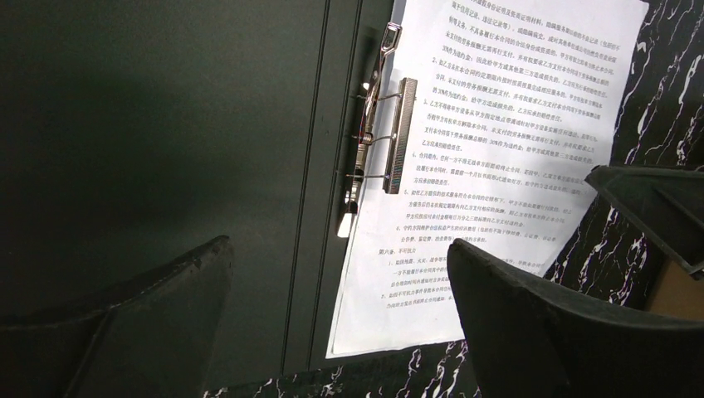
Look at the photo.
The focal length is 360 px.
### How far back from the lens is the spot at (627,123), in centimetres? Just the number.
35.7

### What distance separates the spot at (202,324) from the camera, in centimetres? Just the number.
11.8

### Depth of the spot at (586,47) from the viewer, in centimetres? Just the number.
29.7

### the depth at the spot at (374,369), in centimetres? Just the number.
29.3

